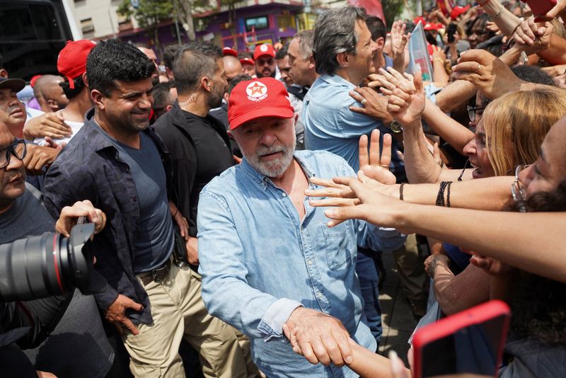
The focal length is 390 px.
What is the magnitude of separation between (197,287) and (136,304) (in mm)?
604

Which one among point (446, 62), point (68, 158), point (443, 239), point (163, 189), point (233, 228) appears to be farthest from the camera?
point (446, 62)

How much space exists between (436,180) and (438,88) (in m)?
1.27

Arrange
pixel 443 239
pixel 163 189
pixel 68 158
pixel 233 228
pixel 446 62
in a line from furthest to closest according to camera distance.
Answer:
1. pixel 446 62
2. pixel 163 189
3. pixel 68 158
4. pixel 233 228
5. pixel 443 239

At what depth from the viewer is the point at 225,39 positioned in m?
33.1

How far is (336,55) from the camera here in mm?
2822

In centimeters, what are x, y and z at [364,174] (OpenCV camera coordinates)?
(37, -7, 178)

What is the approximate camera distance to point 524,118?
153cm

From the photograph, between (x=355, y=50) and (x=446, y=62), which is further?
(x=446, y=62)

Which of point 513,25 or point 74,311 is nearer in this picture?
point 74,311

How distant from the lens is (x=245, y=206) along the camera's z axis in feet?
5.80

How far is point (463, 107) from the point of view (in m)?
3.00

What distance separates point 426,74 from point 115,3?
127 feet

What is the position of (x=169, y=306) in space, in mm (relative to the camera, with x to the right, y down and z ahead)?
(-744, 767, 2576)

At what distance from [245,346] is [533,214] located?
253cm

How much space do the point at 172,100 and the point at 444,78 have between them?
351cm

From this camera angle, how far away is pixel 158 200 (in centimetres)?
256

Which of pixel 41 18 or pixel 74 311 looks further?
pixel 41 18

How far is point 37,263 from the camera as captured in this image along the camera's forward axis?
3.89ft

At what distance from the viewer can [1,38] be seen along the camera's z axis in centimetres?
602

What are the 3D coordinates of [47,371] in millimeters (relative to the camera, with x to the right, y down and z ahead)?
(-1091, 842, 1817)

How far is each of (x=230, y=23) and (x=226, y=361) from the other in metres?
34.6

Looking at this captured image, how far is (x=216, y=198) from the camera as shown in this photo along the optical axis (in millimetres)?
1745
